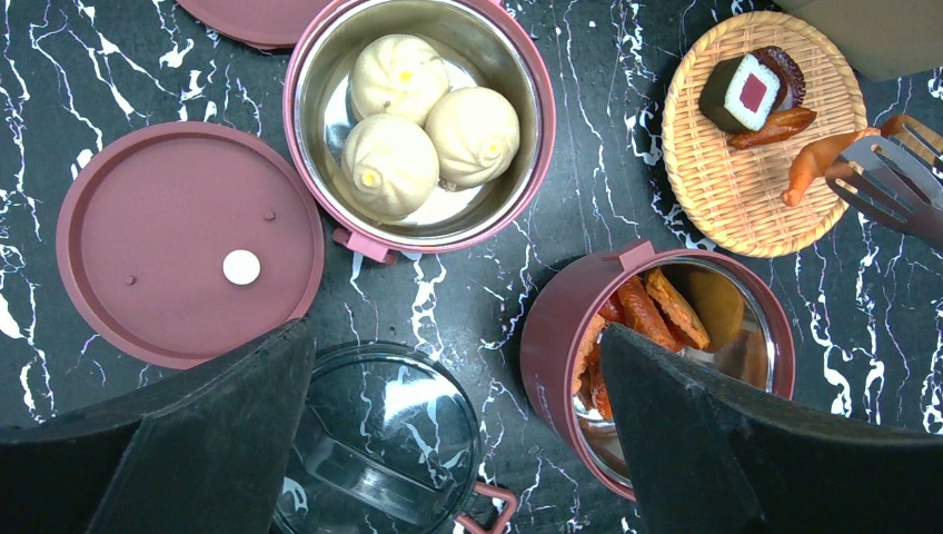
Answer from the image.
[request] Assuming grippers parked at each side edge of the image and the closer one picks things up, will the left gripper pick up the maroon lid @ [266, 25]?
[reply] yes
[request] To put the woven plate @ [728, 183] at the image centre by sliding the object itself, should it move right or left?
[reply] left
